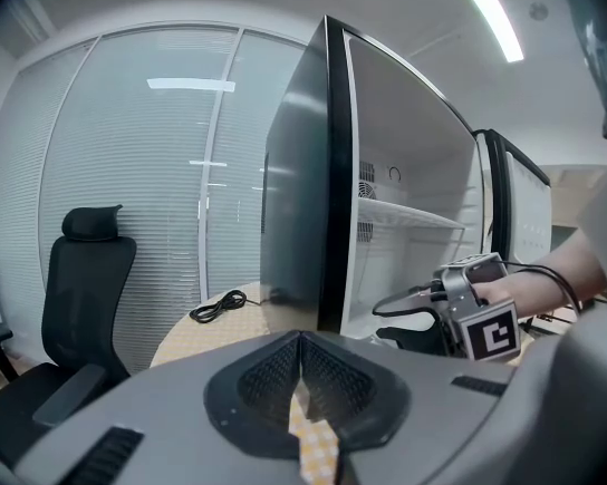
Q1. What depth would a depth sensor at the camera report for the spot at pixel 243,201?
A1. 80.2 cm

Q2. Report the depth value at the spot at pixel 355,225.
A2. 13.0 cm

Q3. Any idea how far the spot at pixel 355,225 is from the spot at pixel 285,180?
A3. 12.7 cm

